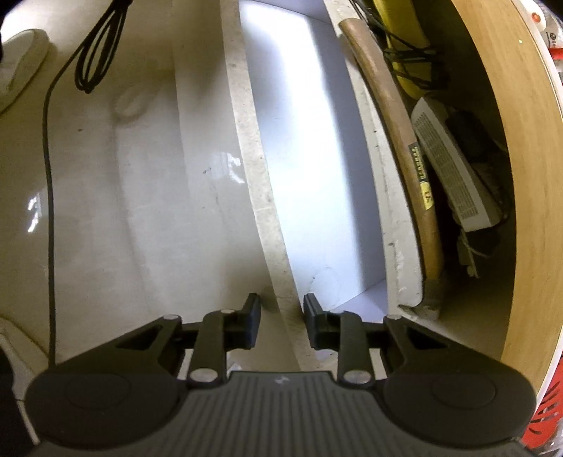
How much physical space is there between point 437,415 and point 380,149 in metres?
0.219

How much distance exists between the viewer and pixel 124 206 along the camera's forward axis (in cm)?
26.1

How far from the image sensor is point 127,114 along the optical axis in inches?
9.93

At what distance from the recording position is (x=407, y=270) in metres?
0.238

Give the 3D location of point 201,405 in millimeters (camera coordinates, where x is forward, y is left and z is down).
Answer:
(45, 16, 35)

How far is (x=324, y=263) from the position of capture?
29.1 cm

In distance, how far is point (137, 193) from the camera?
26.8cm

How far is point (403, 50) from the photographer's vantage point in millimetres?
202

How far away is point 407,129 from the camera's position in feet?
0.663

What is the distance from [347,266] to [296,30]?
0.318 m

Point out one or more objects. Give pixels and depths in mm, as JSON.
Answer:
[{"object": "white vented box", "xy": [454, 169], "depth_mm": 211}, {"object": "pale floor", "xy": [123, 211], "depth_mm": 260}]

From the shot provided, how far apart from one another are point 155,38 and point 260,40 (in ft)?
0.529

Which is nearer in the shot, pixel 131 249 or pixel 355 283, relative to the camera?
pixel 131 249

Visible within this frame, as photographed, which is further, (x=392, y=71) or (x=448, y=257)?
(x=448, y=257)

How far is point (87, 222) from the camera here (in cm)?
23.6

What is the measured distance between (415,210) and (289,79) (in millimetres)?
199

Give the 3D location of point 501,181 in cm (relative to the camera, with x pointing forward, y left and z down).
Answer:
(20.8, -24.5, -6.1)
